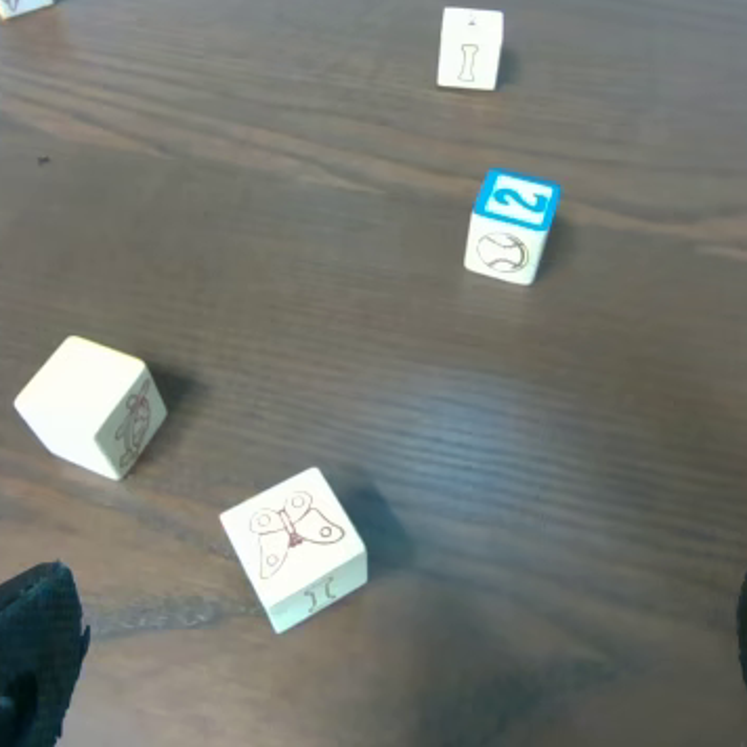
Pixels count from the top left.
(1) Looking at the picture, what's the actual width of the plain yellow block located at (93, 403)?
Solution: 4.0 centimeters
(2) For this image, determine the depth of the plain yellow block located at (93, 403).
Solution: 20.1 centimeters
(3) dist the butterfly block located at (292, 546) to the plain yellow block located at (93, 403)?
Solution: 7.5 centimeters
